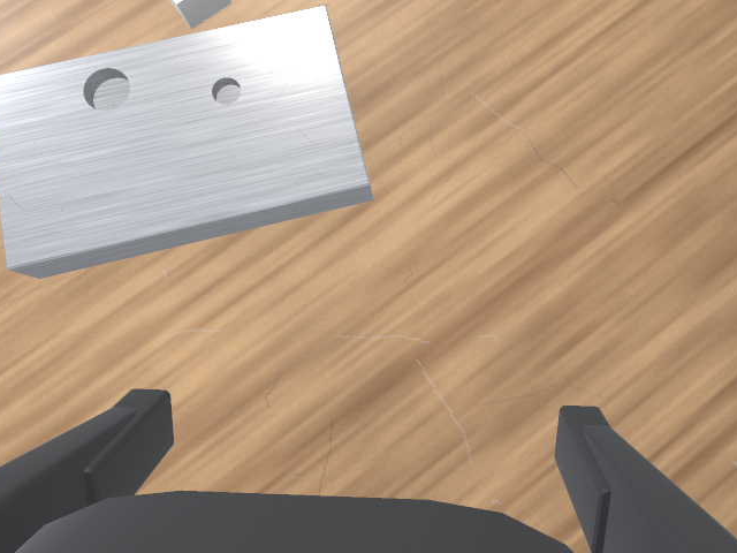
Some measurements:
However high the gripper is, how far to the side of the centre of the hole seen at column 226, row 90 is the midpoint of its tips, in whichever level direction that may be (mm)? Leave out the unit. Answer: 104
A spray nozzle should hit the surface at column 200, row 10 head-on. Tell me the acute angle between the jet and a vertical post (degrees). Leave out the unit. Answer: 90
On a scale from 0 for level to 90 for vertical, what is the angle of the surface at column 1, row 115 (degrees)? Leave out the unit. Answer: 0
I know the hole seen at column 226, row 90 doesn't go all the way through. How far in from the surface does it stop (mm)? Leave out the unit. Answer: 4
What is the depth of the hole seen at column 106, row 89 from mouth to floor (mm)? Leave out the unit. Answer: 6
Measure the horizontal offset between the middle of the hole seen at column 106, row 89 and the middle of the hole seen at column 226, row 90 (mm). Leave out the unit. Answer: 35
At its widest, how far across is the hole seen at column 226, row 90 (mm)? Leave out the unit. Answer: 9
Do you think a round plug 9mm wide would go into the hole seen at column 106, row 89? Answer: yes
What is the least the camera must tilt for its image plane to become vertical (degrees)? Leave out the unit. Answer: 79
